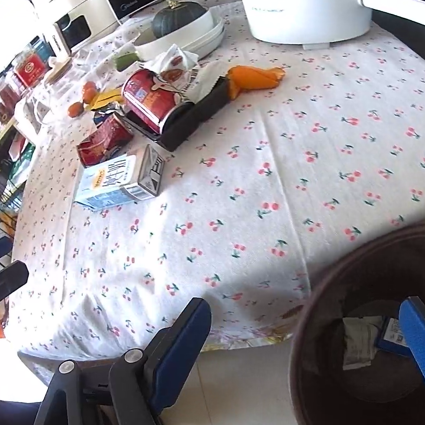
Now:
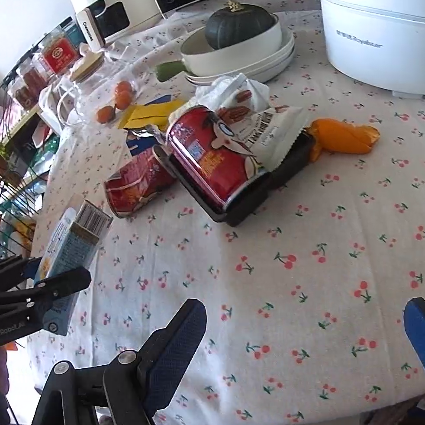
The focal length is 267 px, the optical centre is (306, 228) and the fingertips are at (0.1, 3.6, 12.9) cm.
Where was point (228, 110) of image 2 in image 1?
[167, 72]
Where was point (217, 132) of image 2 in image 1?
[155, 81]
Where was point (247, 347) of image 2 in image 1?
[176, 227]
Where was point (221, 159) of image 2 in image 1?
[158, 95]
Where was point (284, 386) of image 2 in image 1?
[203, 253]
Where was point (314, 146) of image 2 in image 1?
[230, 86]
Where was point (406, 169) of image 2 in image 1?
[307, 91]
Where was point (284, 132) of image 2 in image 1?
[206, 78]
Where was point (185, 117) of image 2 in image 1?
[133, 76]
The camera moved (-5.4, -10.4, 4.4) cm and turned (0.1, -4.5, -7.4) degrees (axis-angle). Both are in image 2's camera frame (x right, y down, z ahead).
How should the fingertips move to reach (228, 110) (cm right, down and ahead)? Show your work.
Match in image 1: (167, 72)
Lens distortion: too large to triangulate
Depth ~ 23.2 cm
Right of the camera ~ -7.5 cm
Down from the camera ~ -11.4 cm
Offset = (right, down, depth) - fingertips = (-7.5, -11.4, 23.2) - (0.1, 3.6, 12.9) = (-7.6, -15.0, 10.3) cm
Between the fingers? no
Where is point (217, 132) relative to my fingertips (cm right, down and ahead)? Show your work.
Match in image 1: (155, 81)
Lens distortion: too large to triangulate
Depth ~ 19.2 cm
Right of the camera ~ -7.0 cm
Down from the camera ~ -7.6 cm
Offset = (right, down, depth) - fingertips = (-7.0, -7.6, 19.2) - (0.1, 3.6, 12.9) = (-7.1, -11.2, 6.3) cm
Between the fingers? no
